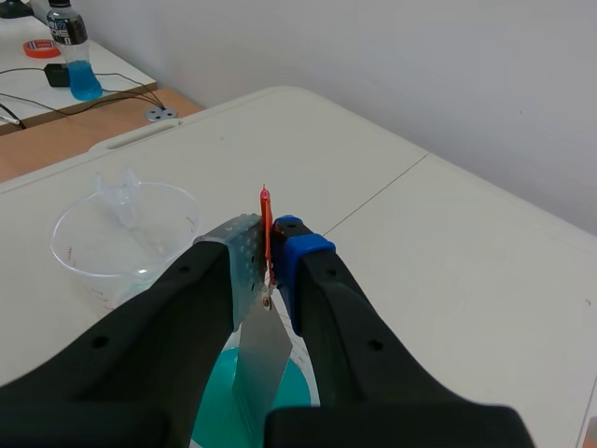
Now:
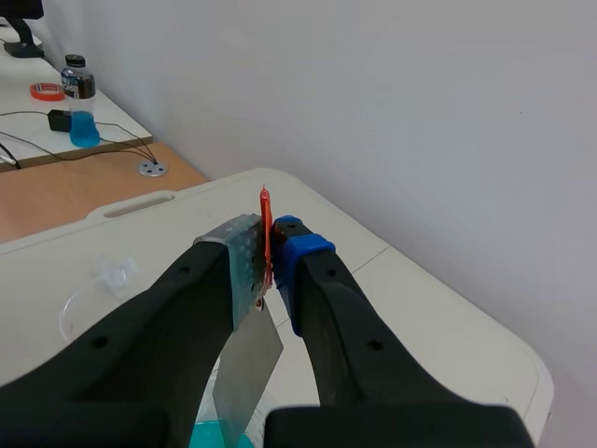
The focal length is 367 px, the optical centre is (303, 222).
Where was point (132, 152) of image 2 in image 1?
[138, 98]
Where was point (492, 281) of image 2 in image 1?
[549, 182]
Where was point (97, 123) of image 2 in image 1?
[97, 74]
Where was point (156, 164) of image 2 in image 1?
[164, 110]
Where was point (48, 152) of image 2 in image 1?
[50, 109]
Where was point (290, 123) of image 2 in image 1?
[300, 35]
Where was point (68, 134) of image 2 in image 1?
[69, 89]
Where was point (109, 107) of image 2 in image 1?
[108, 58]
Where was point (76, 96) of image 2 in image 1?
[67, 42]
